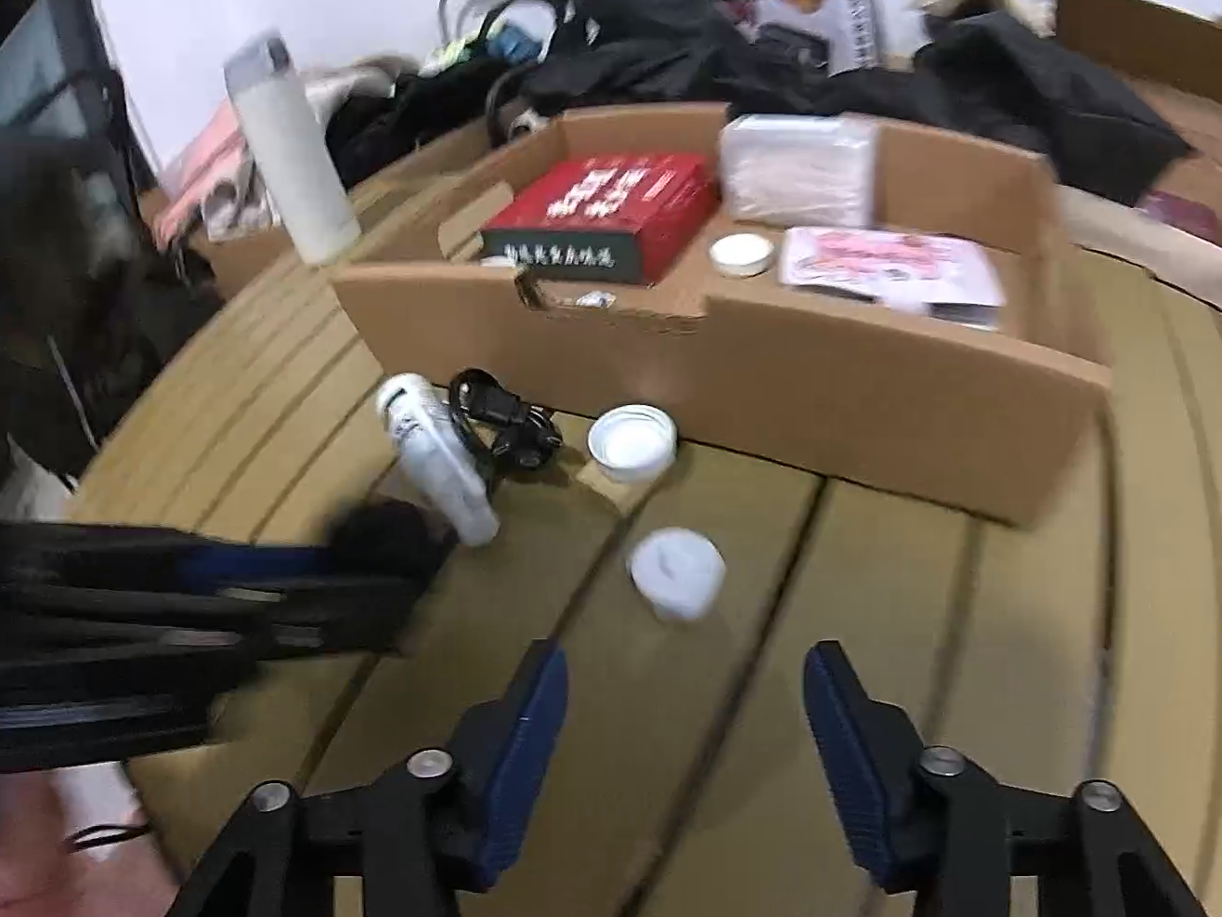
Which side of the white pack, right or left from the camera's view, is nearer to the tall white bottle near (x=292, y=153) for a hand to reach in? Left.
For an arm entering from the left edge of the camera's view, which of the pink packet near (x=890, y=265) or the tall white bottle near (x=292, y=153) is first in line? The tall white bottle.
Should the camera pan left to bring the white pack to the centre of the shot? No.
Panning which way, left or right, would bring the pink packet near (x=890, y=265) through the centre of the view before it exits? Right.
